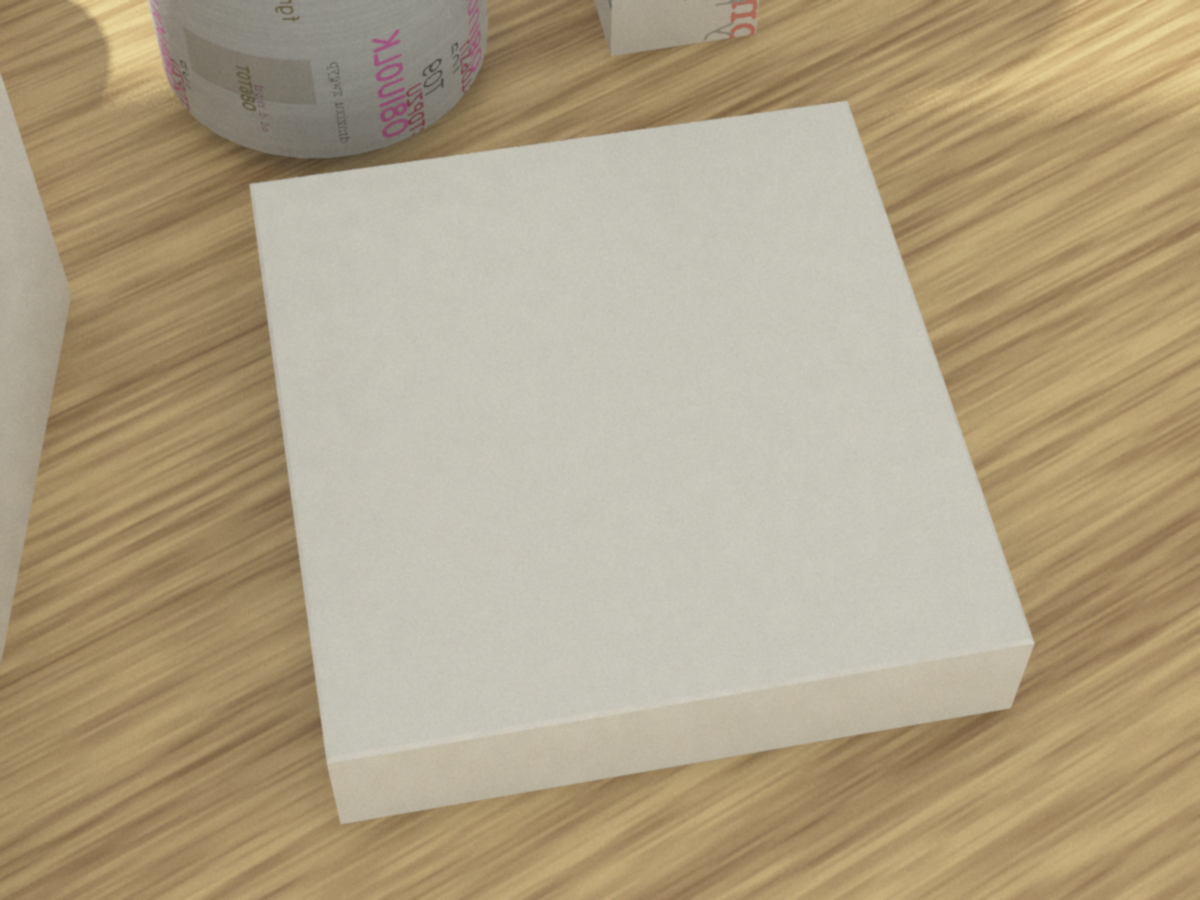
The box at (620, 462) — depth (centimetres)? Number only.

41.8

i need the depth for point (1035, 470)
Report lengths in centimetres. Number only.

45.1

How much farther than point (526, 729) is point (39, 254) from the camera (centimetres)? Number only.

6.1

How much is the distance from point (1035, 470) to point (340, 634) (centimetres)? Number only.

15.3

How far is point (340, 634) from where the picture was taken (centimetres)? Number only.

39.6

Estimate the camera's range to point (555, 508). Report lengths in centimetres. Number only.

41.2

